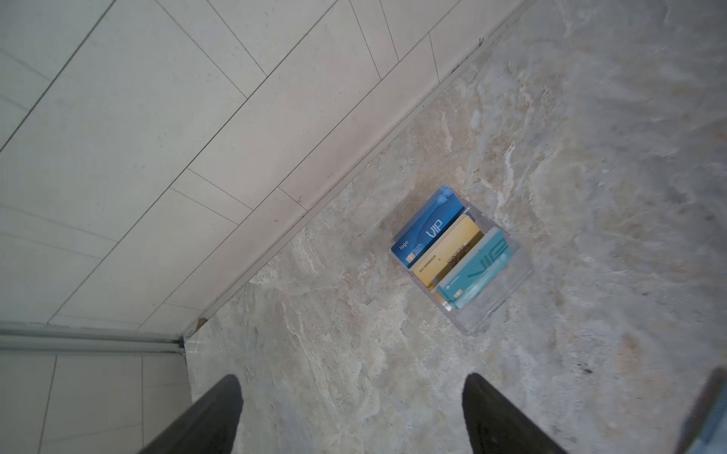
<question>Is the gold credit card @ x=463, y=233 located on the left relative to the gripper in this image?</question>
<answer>no</answer>
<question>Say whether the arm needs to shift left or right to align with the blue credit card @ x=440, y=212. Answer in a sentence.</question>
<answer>From the hand's current position, the blue credit card @ x=440, y=212 is to the right.</answer>
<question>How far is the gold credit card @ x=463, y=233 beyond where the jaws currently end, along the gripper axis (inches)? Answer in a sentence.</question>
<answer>Along where the gripper points, the separation between its tips and the gold credit card @ x=463, y=233 is 8 inches.</answer>
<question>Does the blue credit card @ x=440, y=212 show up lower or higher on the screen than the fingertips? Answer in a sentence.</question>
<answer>In the 2D image, the blue credit card @ x=440, y=212 appears higher than the fingertips.</answer>
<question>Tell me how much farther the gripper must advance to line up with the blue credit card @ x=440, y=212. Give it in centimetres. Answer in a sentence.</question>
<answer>Ignoring sideways offset, the blue credit card @ x=440, y=212 is ahead of the fingertips along the gripper's pointing direction by 22 centimetres.</answer>
